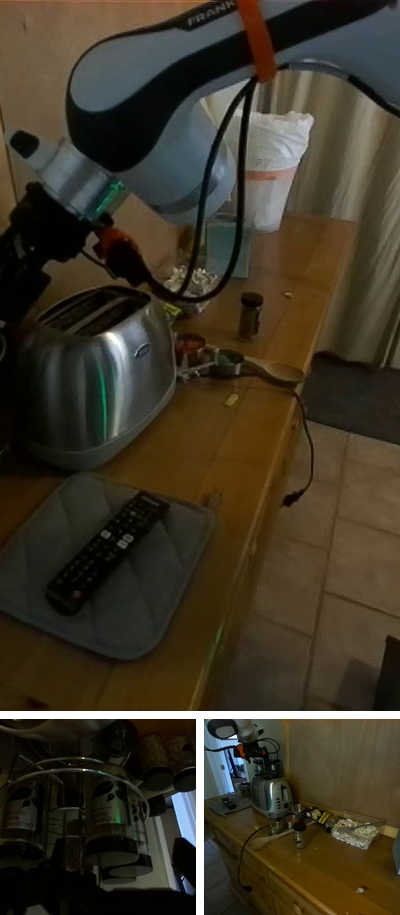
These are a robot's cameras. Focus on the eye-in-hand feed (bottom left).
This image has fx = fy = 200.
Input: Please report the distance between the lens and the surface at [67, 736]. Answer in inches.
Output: 5.1 inches
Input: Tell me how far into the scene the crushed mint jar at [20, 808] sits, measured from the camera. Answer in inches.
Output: 6.6 inches
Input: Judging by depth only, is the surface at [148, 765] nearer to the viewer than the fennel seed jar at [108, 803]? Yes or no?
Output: No
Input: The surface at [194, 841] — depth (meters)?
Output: 1.319 meters
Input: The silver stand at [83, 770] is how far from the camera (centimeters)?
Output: 16.3 centimeters
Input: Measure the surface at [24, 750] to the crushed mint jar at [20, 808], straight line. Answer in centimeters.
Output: 19.3 centimeters
